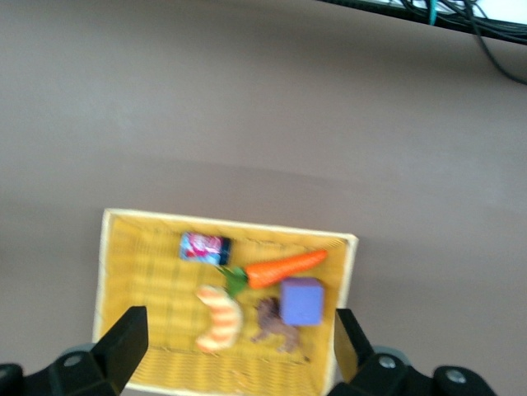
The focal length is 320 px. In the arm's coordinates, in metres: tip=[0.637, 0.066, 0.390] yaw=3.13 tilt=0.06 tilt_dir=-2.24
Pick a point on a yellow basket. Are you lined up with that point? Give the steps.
Yellow basket: pixel (142, 268)
Going straight down, the gripper lands at: (248, 223)
Error right in the picture ≈ -0.187 m
Error up in the picture ≈ -0.086 m
Picture right, in the arm's axes = (cos(yaw), sin(yaw)) = (cos(3.13), sin(3.13)) = (-1.000, 0.012)
Picture up, in the arm's axes = (-sin(yaw), cos(yaw)) = (-0.012, -1.000)
Move = error right * picture right + error up * picture up = -0.187 * (-1.000, 0.012) + (-0.086) * (-0.012, -1.000) = (0.188, 0.084) m
Target = tip + move = (0.637, 0.066) + (0.188, 0.084) = (0.825, 0.150) m
Distance to move = sqrt(0.188^2 + 0.084^2) = 0.206 m
Lined up (within 0.02 m)? 0.206 >= 0.02, so no
